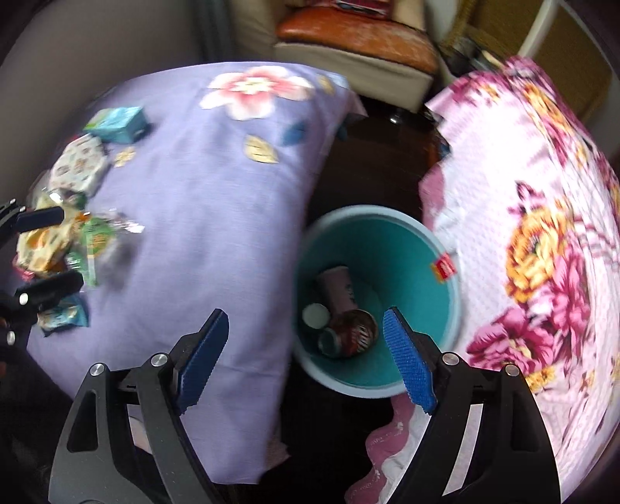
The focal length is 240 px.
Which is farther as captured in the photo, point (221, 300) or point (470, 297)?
point (470, 297)

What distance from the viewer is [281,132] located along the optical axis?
25.8 centimetres

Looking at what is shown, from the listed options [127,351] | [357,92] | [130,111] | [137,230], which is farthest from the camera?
[357,92]

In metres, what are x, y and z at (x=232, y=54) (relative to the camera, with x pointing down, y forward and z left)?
(-0.809, 0.702, 0.301)

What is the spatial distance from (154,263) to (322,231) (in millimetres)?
193

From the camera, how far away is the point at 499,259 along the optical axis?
0.821ft

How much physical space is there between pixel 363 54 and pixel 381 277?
80.1cm

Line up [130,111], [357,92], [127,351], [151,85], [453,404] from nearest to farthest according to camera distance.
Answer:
[453,404]
[127,351]
[130,111]
[151,85]
[357,92]

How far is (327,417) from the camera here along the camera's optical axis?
0.47 m

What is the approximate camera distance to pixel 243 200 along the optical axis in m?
0.23

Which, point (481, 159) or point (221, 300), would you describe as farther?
point (481, 159)

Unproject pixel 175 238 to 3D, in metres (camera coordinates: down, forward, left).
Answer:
(-0.012, 0.213, 0.129)

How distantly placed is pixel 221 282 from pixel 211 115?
22.2 cm

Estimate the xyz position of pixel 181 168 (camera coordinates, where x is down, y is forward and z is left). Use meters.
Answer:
(-0.094, 0.238, 0.143)

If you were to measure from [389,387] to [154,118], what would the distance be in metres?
0.49

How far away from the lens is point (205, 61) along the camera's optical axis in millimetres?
747

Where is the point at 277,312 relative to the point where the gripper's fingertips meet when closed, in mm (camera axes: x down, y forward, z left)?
(18, 75, 26)

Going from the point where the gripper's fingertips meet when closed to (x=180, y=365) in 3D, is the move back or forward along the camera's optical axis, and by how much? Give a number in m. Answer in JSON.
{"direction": "back", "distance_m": 0.062}

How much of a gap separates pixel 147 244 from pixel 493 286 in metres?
0.43

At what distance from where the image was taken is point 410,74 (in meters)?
0.66

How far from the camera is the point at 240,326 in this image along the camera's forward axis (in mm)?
190

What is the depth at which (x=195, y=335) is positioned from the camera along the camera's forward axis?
0.282 feet

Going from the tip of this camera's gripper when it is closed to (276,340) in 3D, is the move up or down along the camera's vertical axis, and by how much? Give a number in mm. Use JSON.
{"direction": "down", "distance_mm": 42}

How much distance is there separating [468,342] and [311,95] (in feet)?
1.32

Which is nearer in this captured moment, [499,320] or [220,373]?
[220,373]

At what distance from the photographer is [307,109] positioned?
0.916 ft

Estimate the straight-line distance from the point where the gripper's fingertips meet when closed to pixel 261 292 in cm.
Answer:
8.2
